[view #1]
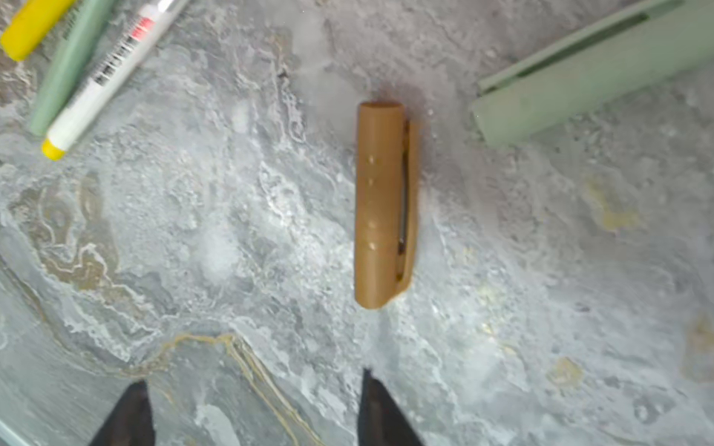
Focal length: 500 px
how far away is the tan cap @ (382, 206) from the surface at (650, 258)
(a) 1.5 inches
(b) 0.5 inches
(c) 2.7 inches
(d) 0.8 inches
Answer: (c)
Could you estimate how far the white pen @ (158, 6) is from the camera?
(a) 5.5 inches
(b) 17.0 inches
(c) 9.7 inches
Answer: (a)
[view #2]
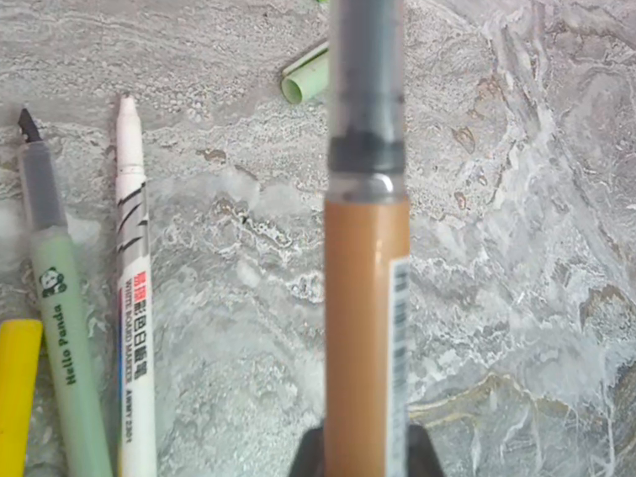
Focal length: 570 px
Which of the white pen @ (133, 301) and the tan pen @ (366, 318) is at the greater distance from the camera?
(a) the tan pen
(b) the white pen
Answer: (b)
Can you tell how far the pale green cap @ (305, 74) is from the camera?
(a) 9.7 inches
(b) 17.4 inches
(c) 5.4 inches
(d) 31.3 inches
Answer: (a)
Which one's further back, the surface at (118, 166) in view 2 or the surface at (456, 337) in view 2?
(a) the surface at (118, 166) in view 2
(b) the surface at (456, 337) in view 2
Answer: (b)
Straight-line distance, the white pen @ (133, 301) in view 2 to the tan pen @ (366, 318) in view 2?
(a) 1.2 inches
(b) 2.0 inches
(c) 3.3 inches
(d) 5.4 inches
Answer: (d)
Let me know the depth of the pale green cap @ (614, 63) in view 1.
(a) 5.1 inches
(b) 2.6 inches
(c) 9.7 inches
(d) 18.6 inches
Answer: (a)
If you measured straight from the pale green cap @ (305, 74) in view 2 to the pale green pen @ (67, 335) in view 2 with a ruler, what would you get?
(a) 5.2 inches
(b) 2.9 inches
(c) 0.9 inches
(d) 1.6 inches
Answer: (a)
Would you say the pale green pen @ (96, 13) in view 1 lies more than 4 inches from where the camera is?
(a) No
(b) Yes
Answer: (b)
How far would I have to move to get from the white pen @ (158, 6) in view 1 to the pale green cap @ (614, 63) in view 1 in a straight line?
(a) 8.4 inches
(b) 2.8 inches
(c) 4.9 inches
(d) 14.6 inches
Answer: (c)
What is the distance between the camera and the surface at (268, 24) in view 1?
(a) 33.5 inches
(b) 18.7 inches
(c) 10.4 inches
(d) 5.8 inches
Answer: (d)
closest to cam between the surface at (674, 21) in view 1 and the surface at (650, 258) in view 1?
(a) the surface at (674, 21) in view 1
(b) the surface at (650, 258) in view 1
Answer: (a)
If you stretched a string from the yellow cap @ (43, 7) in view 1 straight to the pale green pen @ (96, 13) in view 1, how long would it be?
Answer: 0.9 inches.
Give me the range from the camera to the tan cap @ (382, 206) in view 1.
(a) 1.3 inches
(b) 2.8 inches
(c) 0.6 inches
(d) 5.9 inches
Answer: (d)
